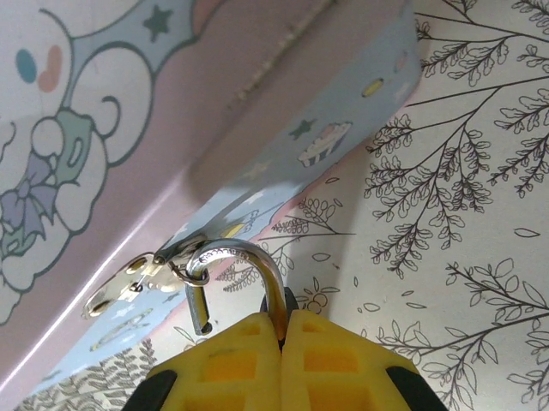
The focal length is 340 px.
Q: If I drew a straight line from the point at x=340, y=354 to the small metal hasp near x=137, y=278, how long would it be? Give it in centimeters.
A: 5.0 centimetres
Q: If I drew a straight line from the point at x=152, y=393 to the padlock near x=273, y=291, how long would it be? Give it in centimeters.
A: 3.9 centimetres
Q: If I drew a straight line from the point at x=470, y=93 to the point at x=386, y=191, how long would it be? Give it in centimeters.
A: 3.7 centimetres
Q: If I drew a straight line from the point at x=26, y=301 to the point at x=467, y=384, how long would it be? Give it in centimeters.
A: 12.0 centimetres
